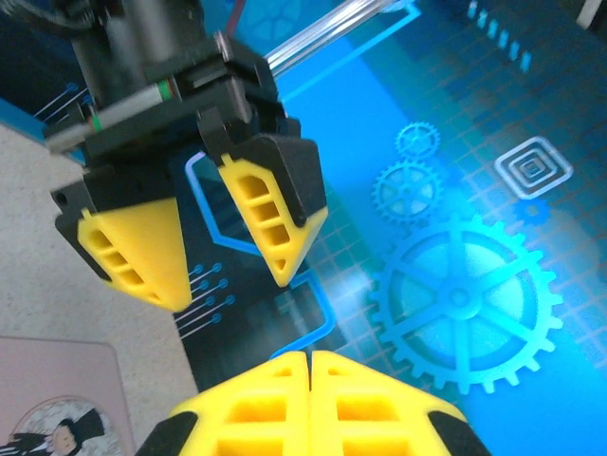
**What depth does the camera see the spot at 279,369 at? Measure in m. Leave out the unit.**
0.081

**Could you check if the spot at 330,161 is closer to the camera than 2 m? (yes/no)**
Yes.

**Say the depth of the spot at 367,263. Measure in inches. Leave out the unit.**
26.2

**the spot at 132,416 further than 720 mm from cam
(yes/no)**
No.

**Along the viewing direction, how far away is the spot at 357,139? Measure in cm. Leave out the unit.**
73.9

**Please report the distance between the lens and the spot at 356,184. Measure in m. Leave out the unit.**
0.713

